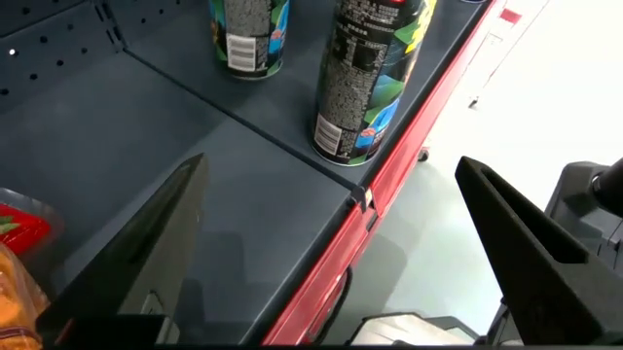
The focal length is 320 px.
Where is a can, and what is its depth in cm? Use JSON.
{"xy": [380, 25], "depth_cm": 18.3}
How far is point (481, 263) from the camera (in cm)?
117.5
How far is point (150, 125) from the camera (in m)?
0.290
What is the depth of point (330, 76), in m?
0.226
